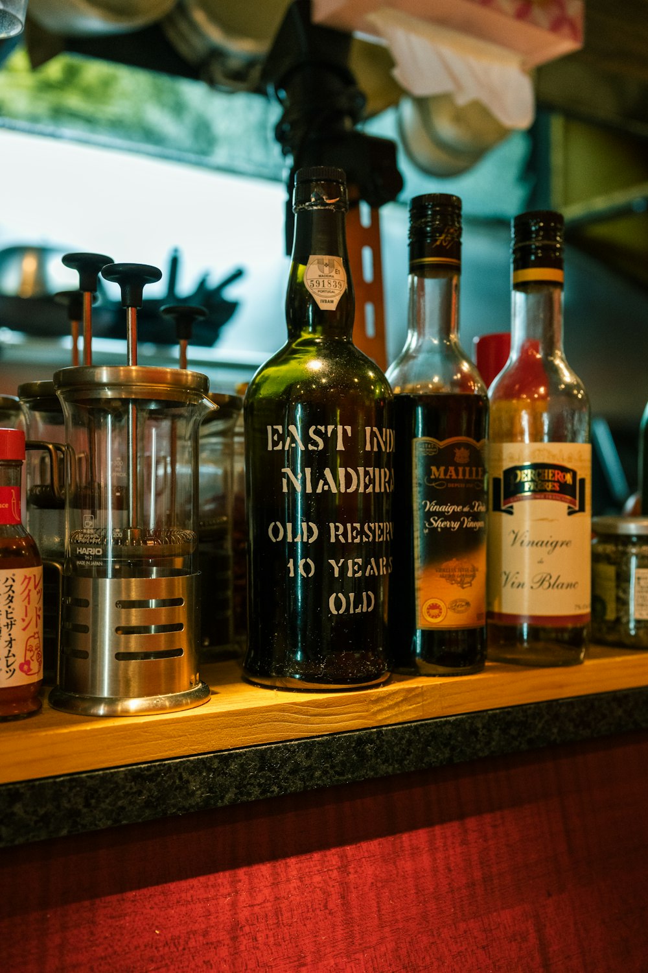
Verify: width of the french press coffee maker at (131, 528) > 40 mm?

yes

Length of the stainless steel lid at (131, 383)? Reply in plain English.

It's 82 mm long.

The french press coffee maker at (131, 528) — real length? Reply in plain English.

I'd say 245 mm.

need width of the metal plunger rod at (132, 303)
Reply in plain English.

About 4 mm across.

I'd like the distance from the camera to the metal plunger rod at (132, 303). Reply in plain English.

It's 735 mm away.

